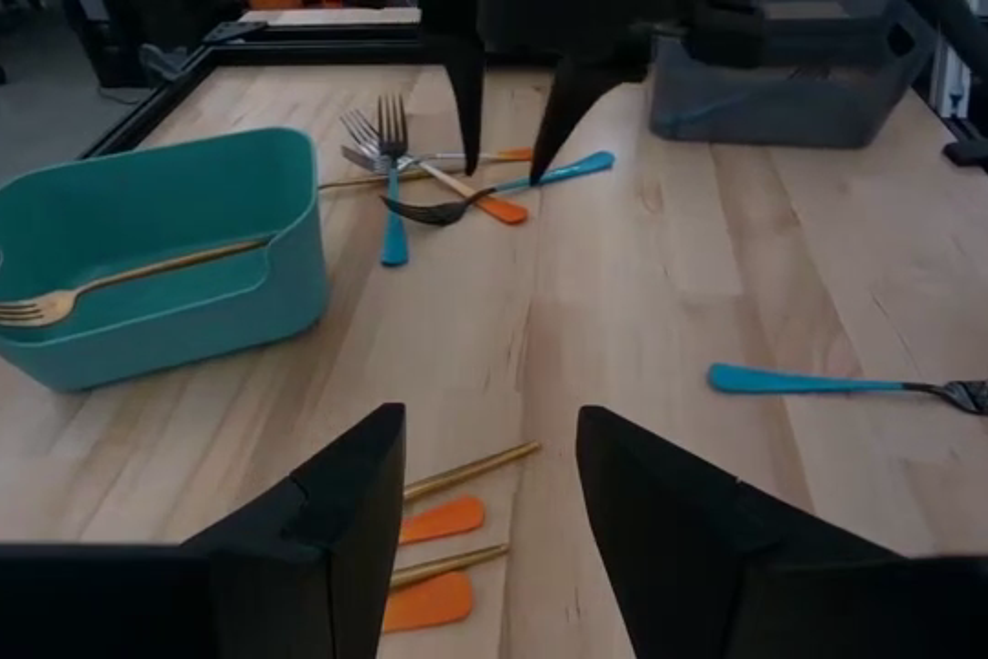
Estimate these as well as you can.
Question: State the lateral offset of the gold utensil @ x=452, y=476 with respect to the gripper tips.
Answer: left 8 mm

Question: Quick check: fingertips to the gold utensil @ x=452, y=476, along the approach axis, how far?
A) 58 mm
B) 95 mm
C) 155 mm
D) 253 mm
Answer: C)

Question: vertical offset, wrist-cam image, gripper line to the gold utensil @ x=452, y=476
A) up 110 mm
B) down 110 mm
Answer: B)

